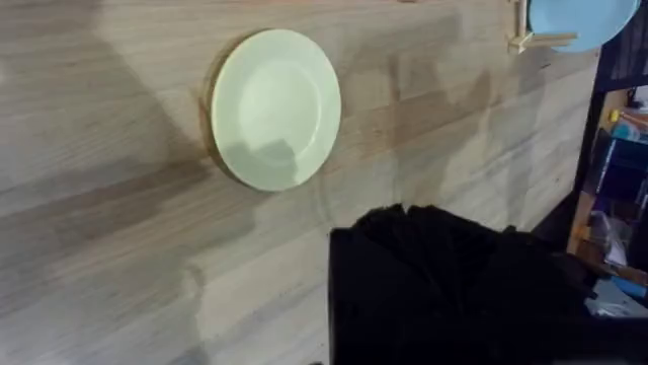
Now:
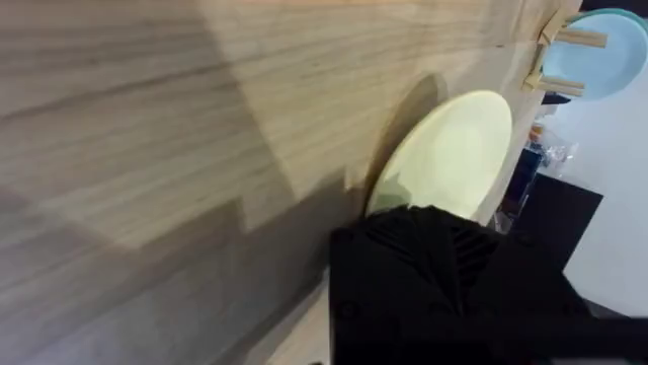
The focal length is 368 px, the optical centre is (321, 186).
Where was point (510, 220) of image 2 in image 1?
[630, 226]
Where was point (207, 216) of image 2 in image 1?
[31, 84]
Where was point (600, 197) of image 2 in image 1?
out of view
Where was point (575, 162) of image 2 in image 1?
out of view
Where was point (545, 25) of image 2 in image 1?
out of view
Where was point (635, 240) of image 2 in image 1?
out of view
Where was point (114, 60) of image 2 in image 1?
out of view
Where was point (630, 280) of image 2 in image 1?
out of view
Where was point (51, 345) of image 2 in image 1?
out of view
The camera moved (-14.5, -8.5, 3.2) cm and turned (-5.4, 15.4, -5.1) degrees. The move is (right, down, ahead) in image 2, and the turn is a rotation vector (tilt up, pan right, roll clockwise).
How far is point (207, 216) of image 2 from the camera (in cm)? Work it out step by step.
In image 1: (31, 84)
Lens distortion: small
Without the rotation = (31, 84) rotated by (5.4, -15.4, 5.1) degrees = (-181, -37)
Parallax in x = -181 - 207 = -388 px
Pixels from centre = -181 - 321 = -502 px
Depth = (focal length * move right - pixels from centre * move ahead) / parallax = (368 * (-14.5) - (-502) * 3.2) / (-388) = (-5336 - (-1606.4)) / (-388) = -3729.6 / (-388) = 9.6 cm
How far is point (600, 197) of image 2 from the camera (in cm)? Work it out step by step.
In image 1: out of view, so can't triangulate
Estimated depth ~ 198.4 cm
